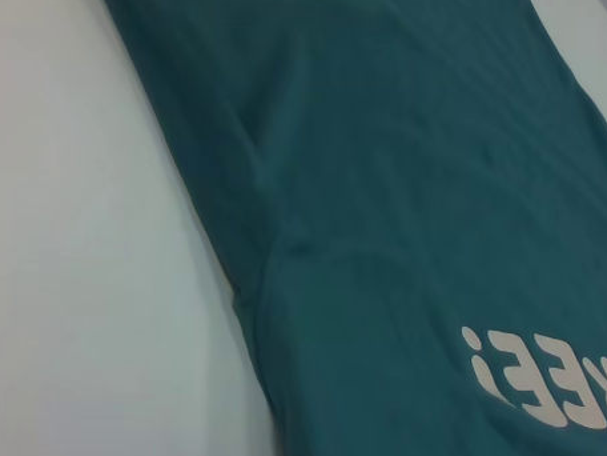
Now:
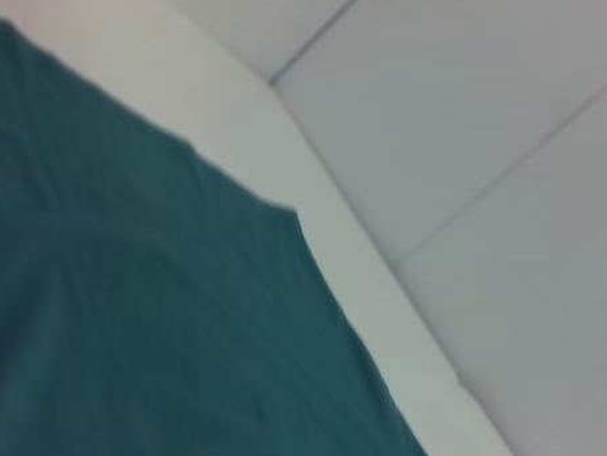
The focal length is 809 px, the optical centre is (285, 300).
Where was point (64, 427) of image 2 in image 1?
[324, 147]
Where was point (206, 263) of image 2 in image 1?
[434, 24]
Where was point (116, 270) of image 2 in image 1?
[353, 26]
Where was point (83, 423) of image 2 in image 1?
[337, 146]
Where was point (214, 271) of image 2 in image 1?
[442, 32]
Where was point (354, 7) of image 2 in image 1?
out of view
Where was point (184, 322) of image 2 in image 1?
[416, 74]
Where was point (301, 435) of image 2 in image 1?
[529, 180]
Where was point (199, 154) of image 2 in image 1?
out of view
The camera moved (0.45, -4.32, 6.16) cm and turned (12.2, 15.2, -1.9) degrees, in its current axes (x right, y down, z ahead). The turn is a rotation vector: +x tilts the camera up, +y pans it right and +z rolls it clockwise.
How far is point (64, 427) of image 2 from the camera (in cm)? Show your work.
Same point in image 1: (324, 147)
Lens distortion: small
Without the rotation = (324, 147) rotated by (-12.2, -15.2, 1.9) degrees = (109, 318)
Disparity in y = 318 - 427 = -109 px
Pixels from centre = 318 - 300 = 18 px
Depth = (focal length · move down - pixels from centre · move ahead) / disparity = (809 · (-4.32) - 18 · 6.16) / (-109) = (-3494.88 - 110.88) / (-109) = -3605.76 / (-109) = 33.1 cm
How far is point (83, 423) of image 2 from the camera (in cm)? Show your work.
Same point in image 1: (337, 146)
Lens distortion: small
Without the rotation = (337, 146) rotated by (-12.2, -15.2, 1.9) degrees = (123, 318)
Disparity in y = 318 - 423 = -105 px
Pixels from centre = 318 - 300 = 18 px
Depth = (focal length · move down - pixels from centre · move ahead) / disparity = (809 · (-4.32) - 18 · 6.16) / (-105) = (-3494.88 - 110.88) / (-105) = -3605.76 / (-105) = 34.3 cm
